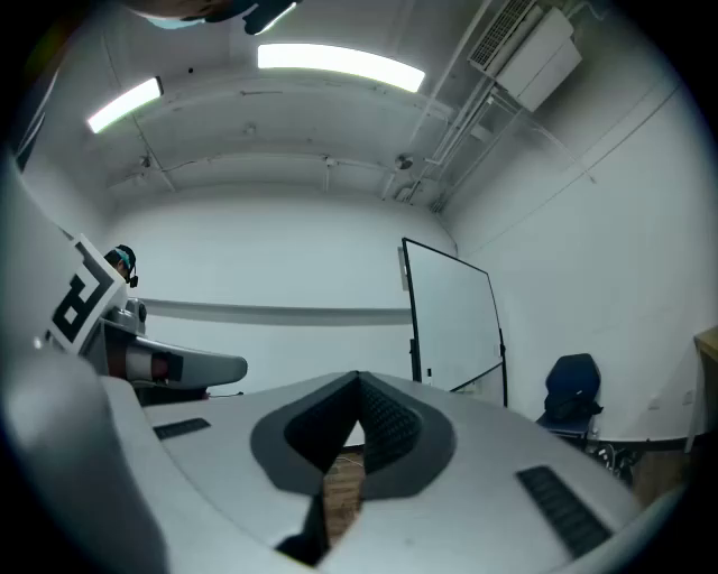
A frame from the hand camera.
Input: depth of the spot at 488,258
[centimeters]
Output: 168.3
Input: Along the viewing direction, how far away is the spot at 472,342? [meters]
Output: 1.018
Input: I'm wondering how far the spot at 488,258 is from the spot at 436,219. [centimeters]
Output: 104.8
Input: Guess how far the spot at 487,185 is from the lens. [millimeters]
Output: 1592
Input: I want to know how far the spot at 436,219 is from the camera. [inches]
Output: 93.7
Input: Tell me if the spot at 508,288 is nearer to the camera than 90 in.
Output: Yes
